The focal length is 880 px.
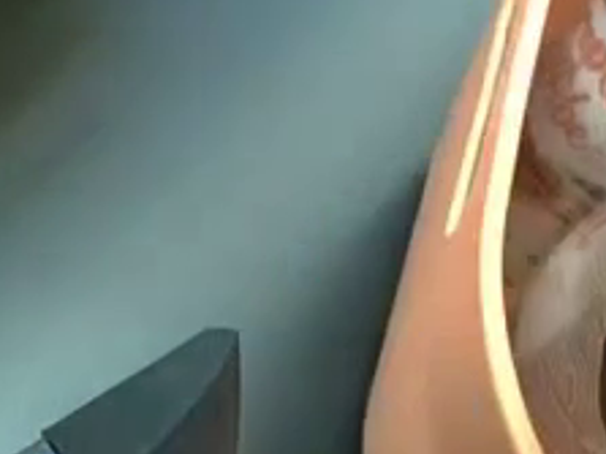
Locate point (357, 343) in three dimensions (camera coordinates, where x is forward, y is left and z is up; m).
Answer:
(0.219, -0.014, -0.029)

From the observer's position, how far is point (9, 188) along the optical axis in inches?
8.57

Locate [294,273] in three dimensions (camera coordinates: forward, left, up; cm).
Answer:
(22.4, 0.2, -1.2)

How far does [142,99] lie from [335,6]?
68mm

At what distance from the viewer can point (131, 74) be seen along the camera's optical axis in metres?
0.24

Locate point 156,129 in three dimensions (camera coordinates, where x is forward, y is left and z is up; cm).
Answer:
(23.3, 3.8, 2.6)

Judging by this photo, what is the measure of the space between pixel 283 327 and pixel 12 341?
0.206 feet

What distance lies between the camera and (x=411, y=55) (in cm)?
26.4

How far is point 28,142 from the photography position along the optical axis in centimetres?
22.4

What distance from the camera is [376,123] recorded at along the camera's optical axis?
0.25 m

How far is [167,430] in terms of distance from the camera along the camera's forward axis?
77 mm

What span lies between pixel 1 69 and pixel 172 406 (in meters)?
0.17

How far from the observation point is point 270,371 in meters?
0.21

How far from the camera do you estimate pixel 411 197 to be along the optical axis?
0.24m

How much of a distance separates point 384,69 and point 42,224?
0.11 m

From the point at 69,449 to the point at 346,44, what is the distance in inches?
7.99

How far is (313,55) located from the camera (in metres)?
0.26

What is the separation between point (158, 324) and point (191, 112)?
0.06 m
